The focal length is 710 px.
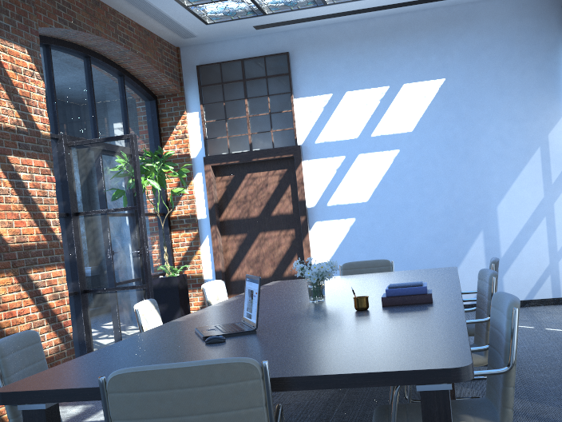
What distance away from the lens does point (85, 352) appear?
7536mm

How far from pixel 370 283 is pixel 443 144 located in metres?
4.14

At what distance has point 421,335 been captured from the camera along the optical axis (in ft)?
9.80

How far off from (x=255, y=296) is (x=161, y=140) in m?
6.90

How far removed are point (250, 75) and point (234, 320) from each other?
6.28m

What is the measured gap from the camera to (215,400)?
2.25 metres

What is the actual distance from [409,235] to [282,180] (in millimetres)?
1928

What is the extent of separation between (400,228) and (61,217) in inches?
172

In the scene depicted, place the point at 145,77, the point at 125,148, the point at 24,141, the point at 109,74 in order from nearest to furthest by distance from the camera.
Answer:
the point at 24,141 → the point at 125,148 → the point at 109,74 → the point at 145,77

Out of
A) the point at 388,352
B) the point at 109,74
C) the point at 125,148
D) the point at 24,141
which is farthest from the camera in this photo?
the point at 109,74

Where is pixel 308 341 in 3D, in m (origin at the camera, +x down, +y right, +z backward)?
(0.58, 0.12, -3.12)

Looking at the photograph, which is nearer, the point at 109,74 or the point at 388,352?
the point at 388,352

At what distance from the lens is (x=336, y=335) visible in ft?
10.6

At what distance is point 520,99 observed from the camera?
9.13 meters

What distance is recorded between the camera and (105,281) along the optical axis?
7.61 meters

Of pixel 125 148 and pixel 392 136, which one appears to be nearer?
pixel 125 148

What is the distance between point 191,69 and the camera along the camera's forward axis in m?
10.2

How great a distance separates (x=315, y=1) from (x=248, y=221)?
10.1ft

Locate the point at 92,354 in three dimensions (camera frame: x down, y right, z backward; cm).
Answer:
(69, -91, -339)

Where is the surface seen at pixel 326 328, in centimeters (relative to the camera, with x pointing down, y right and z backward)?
(58, 23, -348)

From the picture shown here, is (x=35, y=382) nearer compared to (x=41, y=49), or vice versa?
(x=35, y=382)

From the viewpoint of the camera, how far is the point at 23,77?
20.7ft

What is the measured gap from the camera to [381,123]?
376 inches
